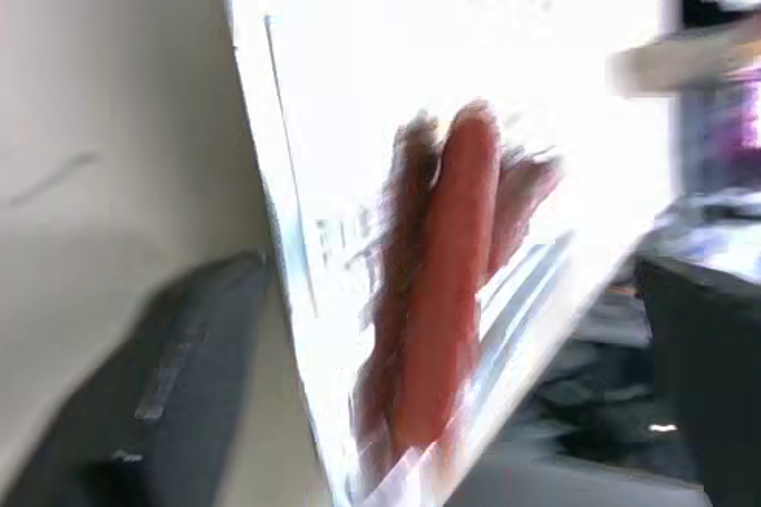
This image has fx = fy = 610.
Query: Width across the red sausage located at (443,323), please. Answer in mm. No need to be exact.
Result: 15
Query: How long do you think the red sausage located at (443,323) is in mm? No need to be exact.
Result: 81
